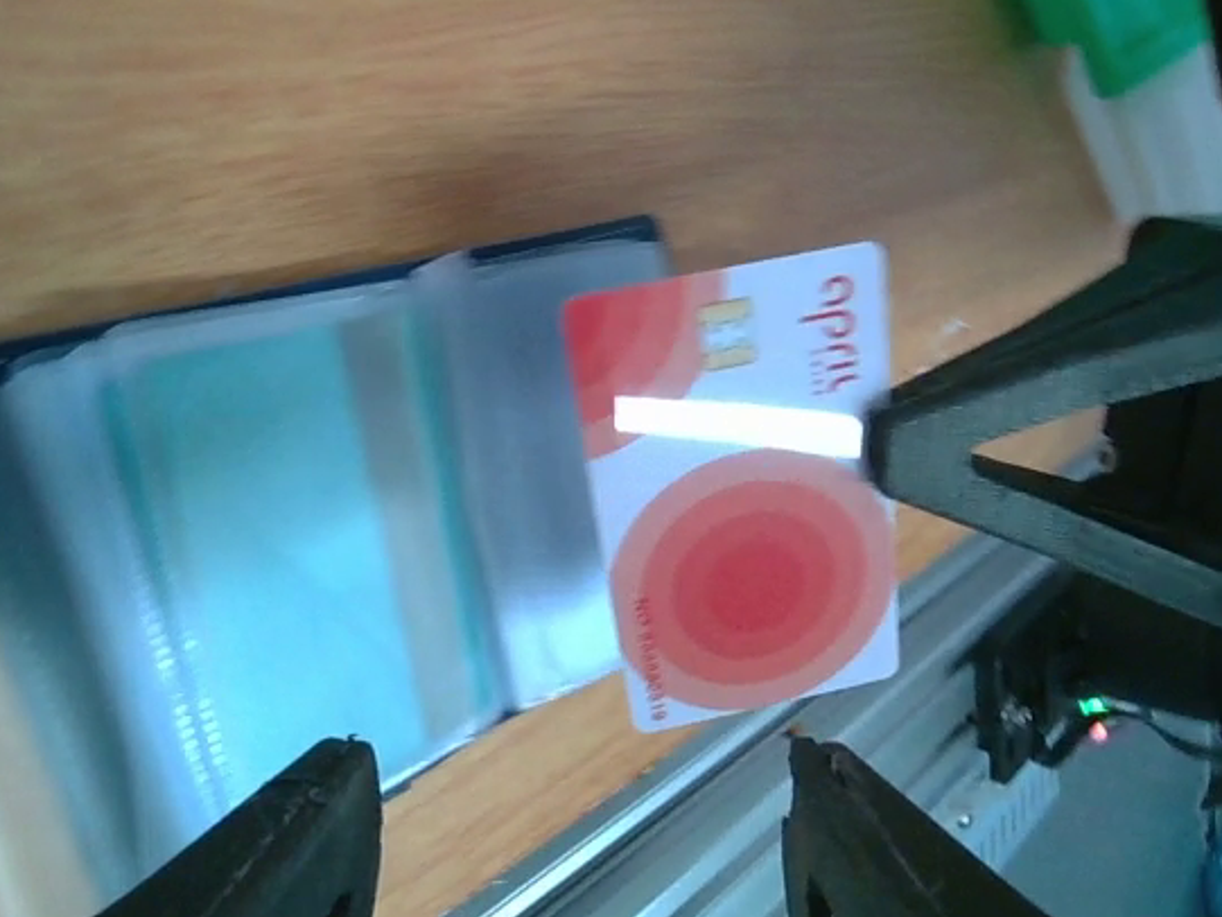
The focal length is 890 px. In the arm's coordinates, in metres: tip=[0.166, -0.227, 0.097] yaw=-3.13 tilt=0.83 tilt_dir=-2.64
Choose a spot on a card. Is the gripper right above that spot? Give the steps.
Card: pixel (726, 385)
Going straight down, the gripper lands at: (272, 639)
Offset right in the picture ≈ 0.057 m
Offset up in the picture ≈ 0.044 m
Picture right, in the arm's axes = (cos(yaw), sin(yaw)) = (cos(-3.13), sin(-3.13)) = (-1.000, -0.012)
Picture up, in the arm's axes = (-sin(yaw), cos(yaw)) = (0.012, -1.000)
Move = offset right × picture right + offset up × picture up = 0.057 × (-1.000, -0.012) + 0.044 × (0.012, -1.000) = (-0.056, -0.045) m
Goal = tip + move = (0.166, -0.227) + (-0.056, -0.045) = (0.110, -0.272) m
Distance to move = √((-0.056)² + (-0.045)²) = 0.072 m
Lined up (within 0.02 m)? 0.072 ≥ 0.02, so no
